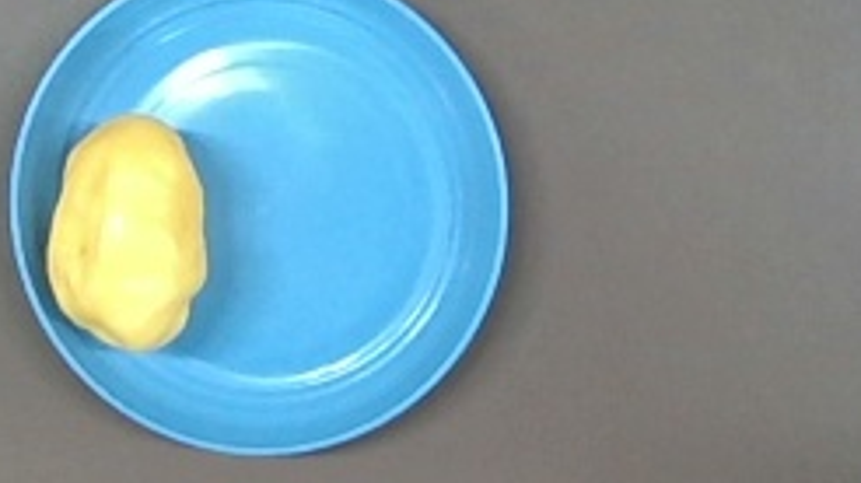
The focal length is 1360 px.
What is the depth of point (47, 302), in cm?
54.7
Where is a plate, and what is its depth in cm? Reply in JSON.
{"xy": [334, 120], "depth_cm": 54.7}
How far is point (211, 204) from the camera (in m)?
0.554
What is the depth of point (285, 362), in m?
0.561
